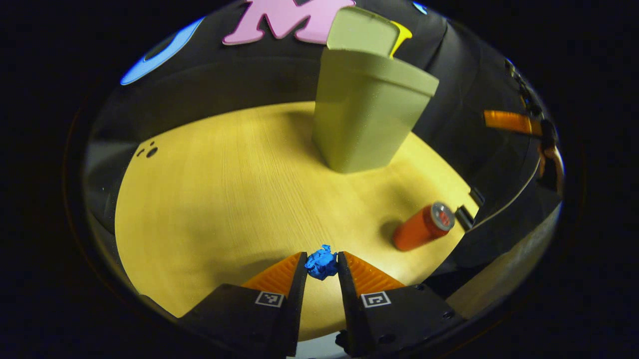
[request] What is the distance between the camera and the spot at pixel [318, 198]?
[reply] 29.3 centimetres or so.
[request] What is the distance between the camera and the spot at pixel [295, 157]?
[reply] 35.1 centimetres or so.
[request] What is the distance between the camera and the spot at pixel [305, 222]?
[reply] 26.0 centimetres or so.
